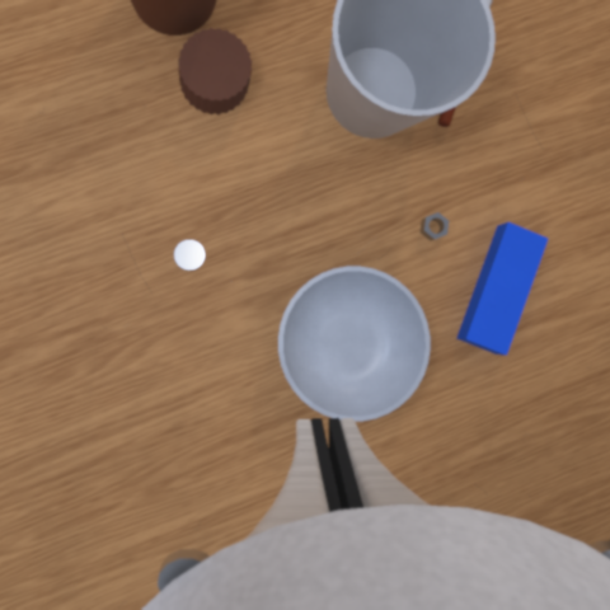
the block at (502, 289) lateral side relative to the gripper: right
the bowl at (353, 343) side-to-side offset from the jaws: 0.05 meters to the right
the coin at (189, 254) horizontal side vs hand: left
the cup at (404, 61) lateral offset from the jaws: 0.09 meters to the right
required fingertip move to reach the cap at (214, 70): 0.04 meters to the left, then 0.09 meters up, then 0.30 meters forward
